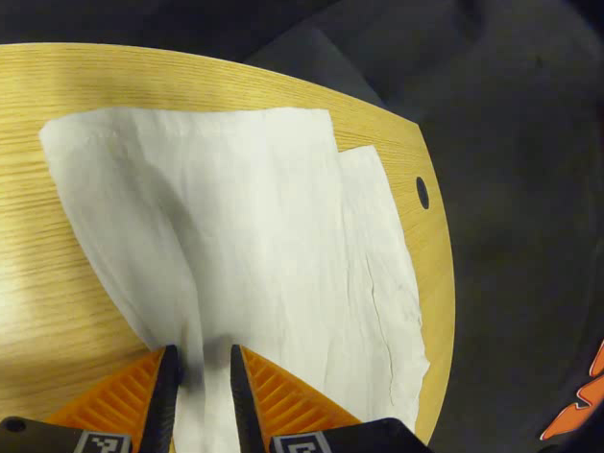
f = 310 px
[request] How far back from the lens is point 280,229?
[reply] 18.9 centimeters
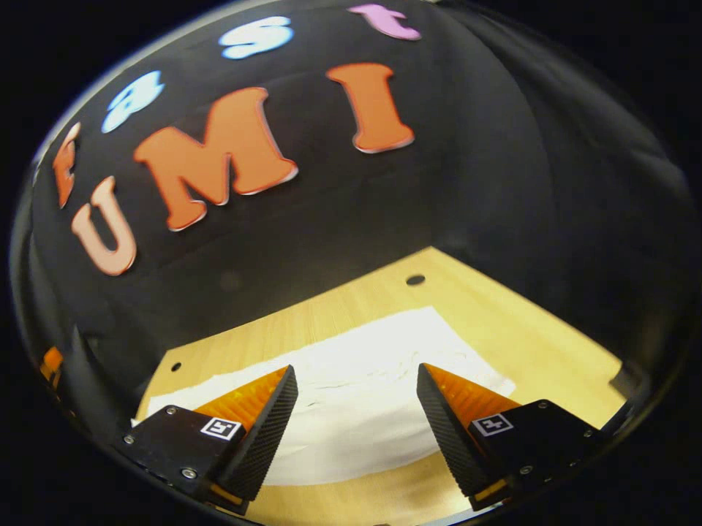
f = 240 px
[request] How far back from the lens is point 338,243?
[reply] 62.7 centimeters
